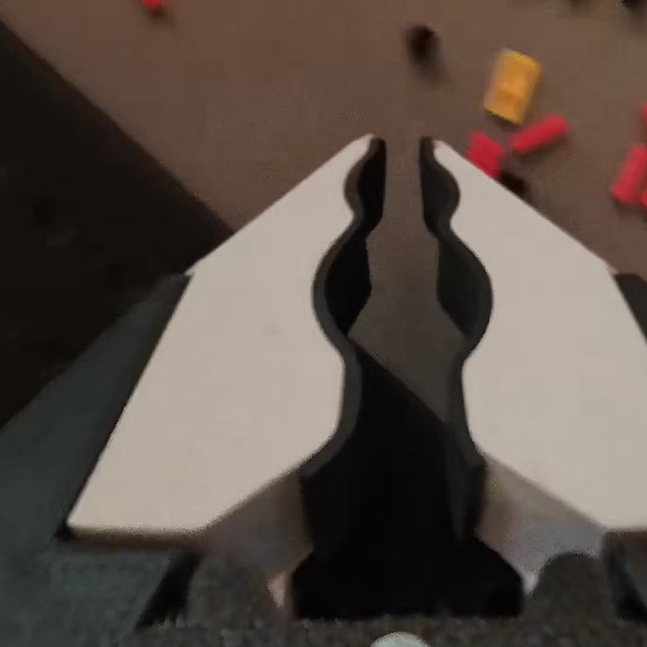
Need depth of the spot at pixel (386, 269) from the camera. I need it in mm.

About 177 mm

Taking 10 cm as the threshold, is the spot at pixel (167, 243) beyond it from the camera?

Yes

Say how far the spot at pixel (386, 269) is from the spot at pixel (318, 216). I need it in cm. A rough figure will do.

About 7 cm

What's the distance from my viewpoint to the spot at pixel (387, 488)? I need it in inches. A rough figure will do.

About 7 in

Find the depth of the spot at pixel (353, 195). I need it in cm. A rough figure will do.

About 11 cm

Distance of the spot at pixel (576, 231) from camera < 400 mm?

Yes

